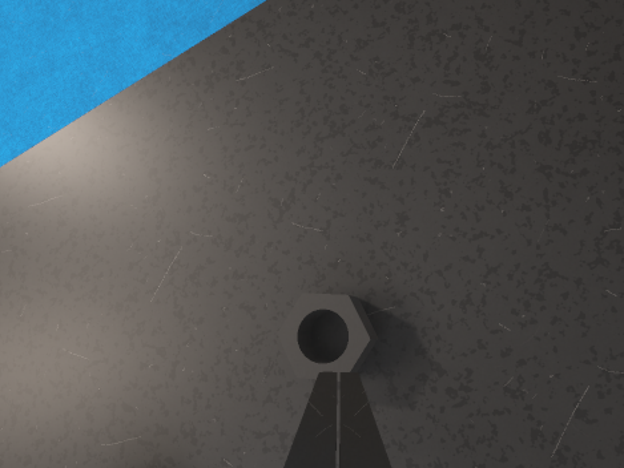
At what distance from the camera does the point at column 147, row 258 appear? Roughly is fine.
That's 28 cm.

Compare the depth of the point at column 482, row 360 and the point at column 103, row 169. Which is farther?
Farther: the point at column 103, row 169

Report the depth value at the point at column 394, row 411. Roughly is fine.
It's about 23 cm away.

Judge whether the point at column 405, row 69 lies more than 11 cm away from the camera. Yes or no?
yes

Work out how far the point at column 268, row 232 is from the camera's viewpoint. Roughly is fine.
Looks like 27 cm.

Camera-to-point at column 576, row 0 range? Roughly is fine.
It's 24 cm away.

